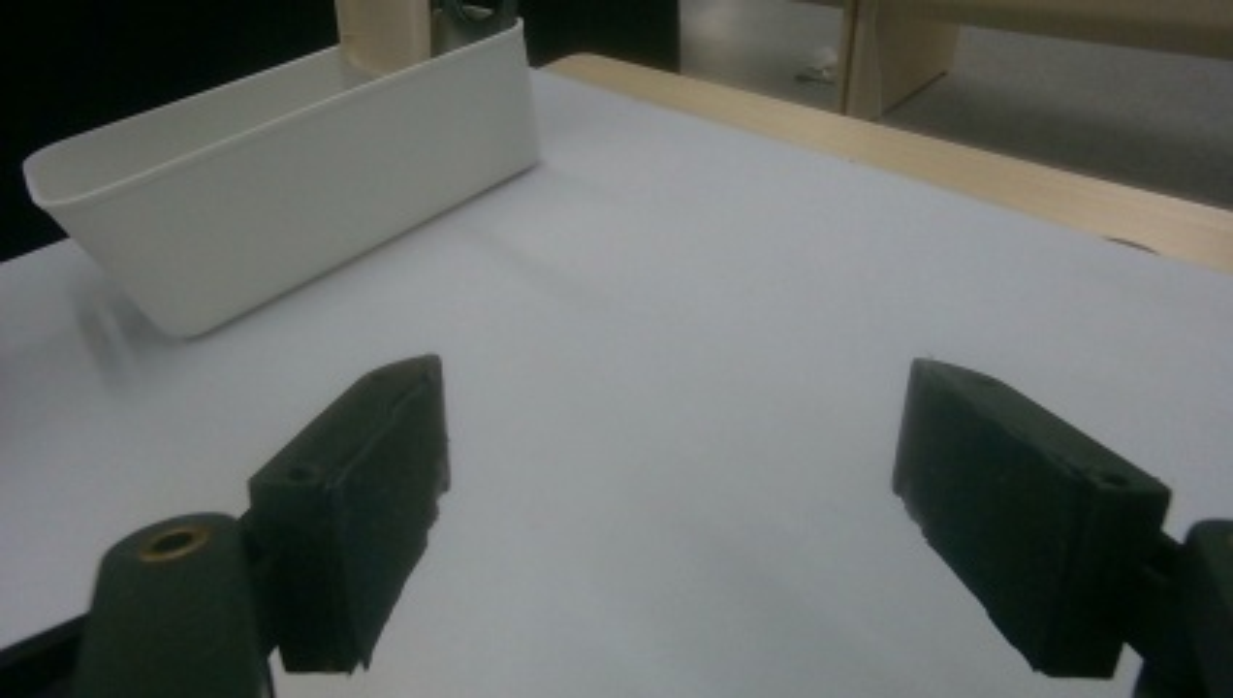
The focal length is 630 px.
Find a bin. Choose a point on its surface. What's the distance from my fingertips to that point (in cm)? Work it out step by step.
Where the fingertips would meet: pixel (665, 385), depth ≈ 11.2 cm
Bin: pixel (295, 190), depth ≈ 34.9 cm
Forward = object depth - fingertip depth = 34.9 - 11.2 = 23.7 cm
Right of the fingertips ≈ -18.7 cm
Down from the fingertips ≈ -9.4 cm
Total distance = √(forward² + right² + down²) = √(23.7² + (-18.7)² + (-9.4)²) = 31.6 cm
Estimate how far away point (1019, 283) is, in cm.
30.1
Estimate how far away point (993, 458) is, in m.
0.076
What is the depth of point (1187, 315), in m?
0.271
